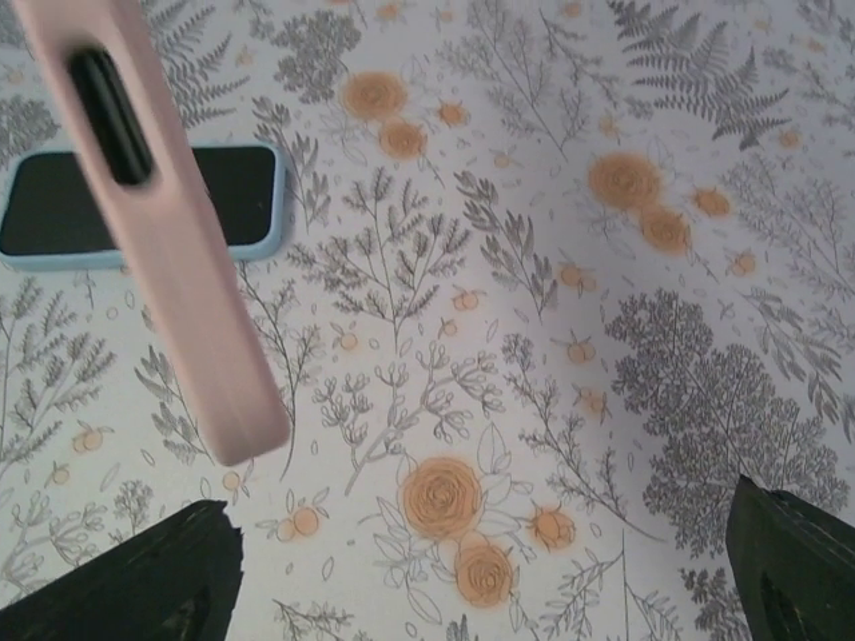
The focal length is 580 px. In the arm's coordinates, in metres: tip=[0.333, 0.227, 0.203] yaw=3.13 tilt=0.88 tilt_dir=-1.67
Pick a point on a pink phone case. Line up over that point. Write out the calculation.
Pink phone case: at (162, 219)
Going straight down, the gripper lands at: (457, 569)
Offset right in the image ≈ -0.048 m
Offset up in the image ≈ 0.035 m
Image right, in the arm's axes = (cos(yaw), sin(yaw)) = (cos(3.13), sin(3.13)) = (-1.000, 0.012)
Image up, in the arm's axes = (-sin(yaw), cos(yaw)) = (-0.012, -1.000)
Move = offset right * image right + offset up * image up = -0.048 * (-1.000, 0.012) + 0.035 * (-0.012, -1.000) = (0.048, -0.036) m
Goal = tip + move = (0.333, 0.227) + (0.048, -0.036) = (0.381, 0.191) m
Distance to move = sqrt(0.048^2 + (-0.036)^2) = 0.060 m
Lined up before moving (within 0.02 m)? 0.060 >= 0.02, so no
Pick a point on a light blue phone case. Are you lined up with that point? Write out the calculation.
Light blue phone case: at (67, 263)
Going straight down, the gripper lands at: (457, 569)
Offset right in the image ≈ -0.218 m
Offset up in the image ≈ 0.150 m
Image right, in the arm's axes = (cos(yaw), sin(yaw)) = (cos(3.13), sin(3.13)) = (-1.000, 0.012)
Image up, in the arm's axes = (-sin(yaw), cos(yaw)) = (-0.012, -1.000)
Move = offset right * image right + offset up * image up = -0.218 * (-1.000, 0.012) + 0.150 * (-0.012, -1.000) = (0.216, -0.153) m
Goal = tip + move = (0.333, 0.227) + (0.216, -0.153) = (0.549, 0.074) m
Distance to move = sqrt(0.216^2 + (-0.153)^2) = 0.265 m
Lined up (within 0.02 m)? 0.265 >= 0.02, so no
